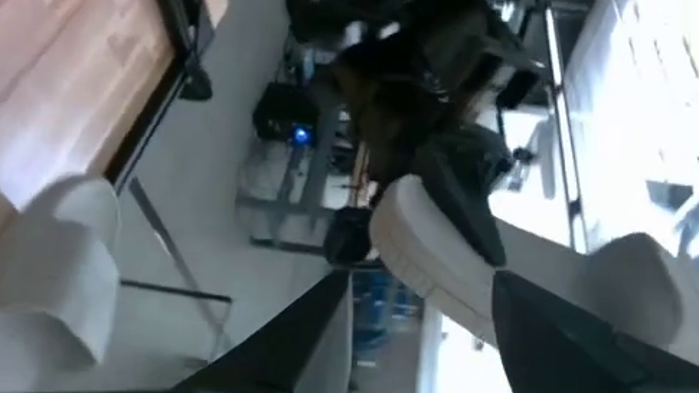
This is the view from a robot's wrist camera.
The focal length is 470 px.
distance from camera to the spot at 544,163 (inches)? 163.2
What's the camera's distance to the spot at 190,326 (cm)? 297.1
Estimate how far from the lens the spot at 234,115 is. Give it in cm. 320.0
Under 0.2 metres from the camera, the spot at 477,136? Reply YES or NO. NO
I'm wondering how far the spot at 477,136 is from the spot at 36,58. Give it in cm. 36.6
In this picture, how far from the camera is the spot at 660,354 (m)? 0.065
